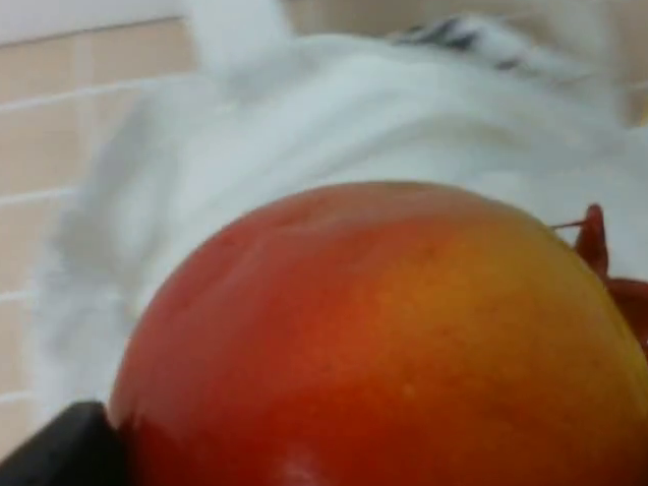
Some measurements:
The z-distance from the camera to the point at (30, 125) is 38.3 centimeters.
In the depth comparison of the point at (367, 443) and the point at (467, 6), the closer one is the point at (367, 443).
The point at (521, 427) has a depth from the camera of 9.3 centimeters.
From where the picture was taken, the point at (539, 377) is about 9.5 centimeters away.
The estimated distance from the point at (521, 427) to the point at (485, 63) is 25.3 centimeters.
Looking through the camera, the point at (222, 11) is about 33.3 centimeters away.
